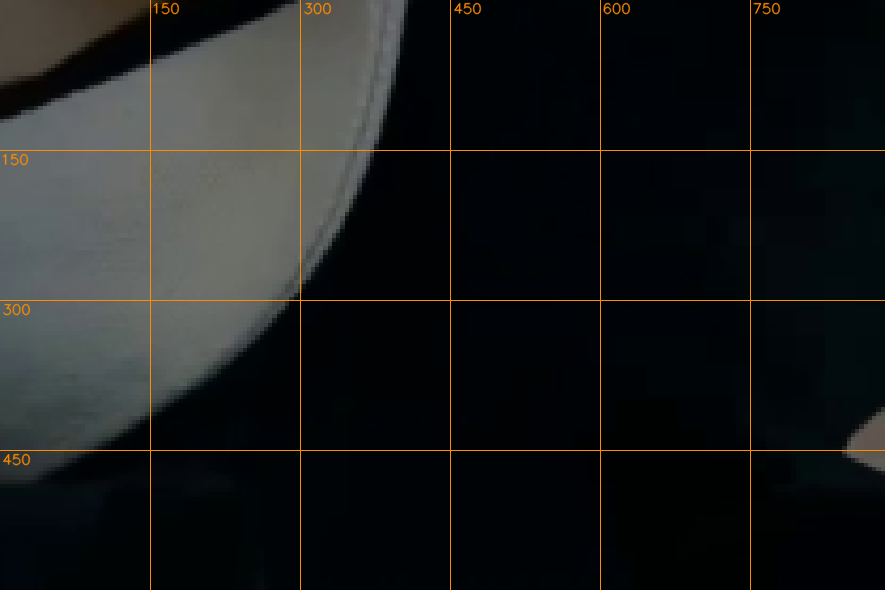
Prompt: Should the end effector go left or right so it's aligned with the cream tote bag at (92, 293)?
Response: left

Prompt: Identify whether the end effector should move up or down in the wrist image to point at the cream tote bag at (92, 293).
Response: up

